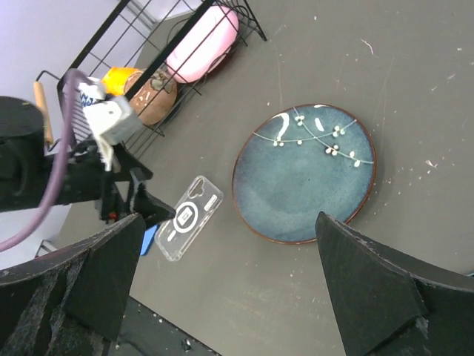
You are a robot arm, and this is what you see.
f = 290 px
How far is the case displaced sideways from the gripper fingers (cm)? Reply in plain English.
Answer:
From here, 6 cm left.
